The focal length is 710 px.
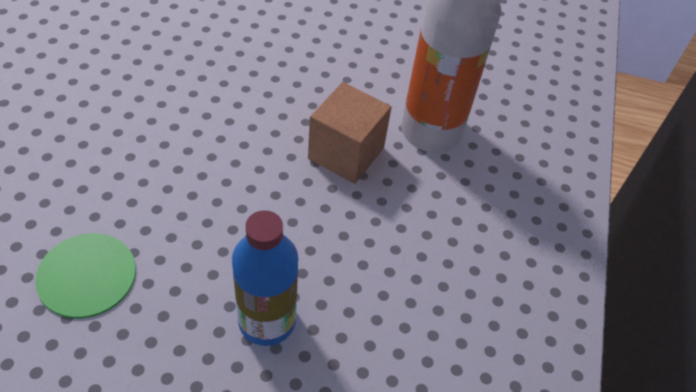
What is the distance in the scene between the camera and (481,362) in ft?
2.256

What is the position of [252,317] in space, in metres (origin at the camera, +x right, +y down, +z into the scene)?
(-0.085, 0.109, 0.636)

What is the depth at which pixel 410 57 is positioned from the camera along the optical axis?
935 mm

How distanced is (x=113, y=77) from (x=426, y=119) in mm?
388

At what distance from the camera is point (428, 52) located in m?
0.735

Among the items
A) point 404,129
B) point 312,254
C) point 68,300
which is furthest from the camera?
point 404,129

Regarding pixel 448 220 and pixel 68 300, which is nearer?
pixel 68 300

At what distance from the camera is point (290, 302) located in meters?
0.633

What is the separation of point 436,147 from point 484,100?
0.114 meters

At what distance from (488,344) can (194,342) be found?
28.6cm

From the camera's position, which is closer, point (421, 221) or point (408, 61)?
point (421, 221)

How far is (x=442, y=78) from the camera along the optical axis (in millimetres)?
747

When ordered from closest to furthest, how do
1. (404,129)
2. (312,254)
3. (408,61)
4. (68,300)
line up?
(68,300) → (312,254) → (404,129) → (408,61)

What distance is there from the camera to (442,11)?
0.693 metres

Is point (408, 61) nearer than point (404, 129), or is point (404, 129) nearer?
point (404, 129)

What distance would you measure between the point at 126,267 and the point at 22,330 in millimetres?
110

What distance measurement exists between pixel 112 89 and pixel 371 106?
32.4 cm

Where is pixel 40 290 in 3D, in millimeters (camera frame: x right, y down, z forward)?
(-300, 92, 692)

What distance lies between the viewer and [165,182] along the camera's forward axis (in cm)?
78.5

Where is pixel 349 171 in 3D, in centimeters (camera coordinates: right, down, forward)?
(0.1, -2.7, 79.2)

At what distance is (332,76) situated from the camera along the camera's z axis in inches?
35.57

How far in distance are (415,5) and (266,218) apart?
54.1cm

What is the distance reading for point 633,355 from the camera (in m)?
1.165
